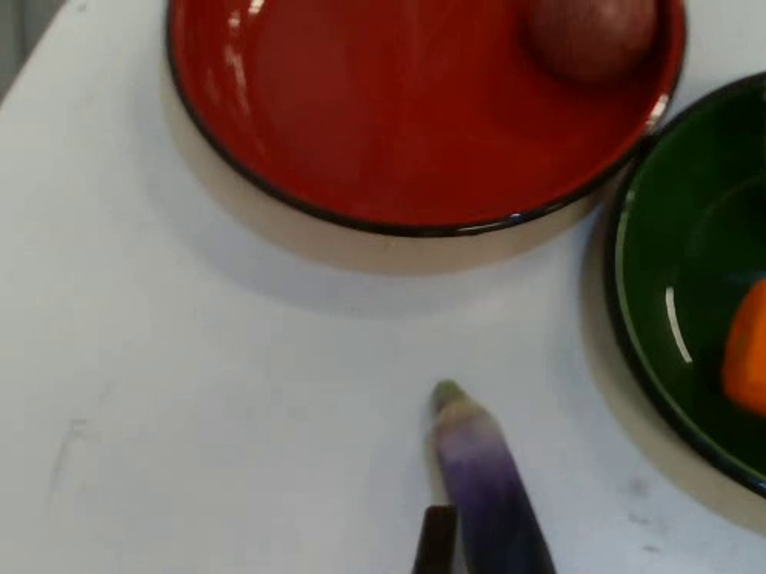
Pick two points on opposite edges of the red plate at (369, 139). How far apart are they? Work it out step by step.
True size ≈ 20.6 cm
Edge pixels: (193, 117), (652, 117)
Size in the image = 652 - 193 = 459 px
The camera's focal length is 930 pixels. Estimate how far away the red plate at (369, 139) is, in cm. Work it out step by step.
Distance = focal length * true size / size in the image = 930 * 20.6 / 459 = 41.7 cm
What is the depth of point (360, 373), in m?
0.409
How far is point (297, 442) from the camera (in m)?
0.395
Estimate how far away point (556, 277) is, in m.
0.431
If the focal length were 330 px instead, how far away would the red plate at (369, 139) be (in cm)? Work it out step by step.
Distance = focal length * true size / size in the image = 330 * 20.6 / 459 = 14.8 cm
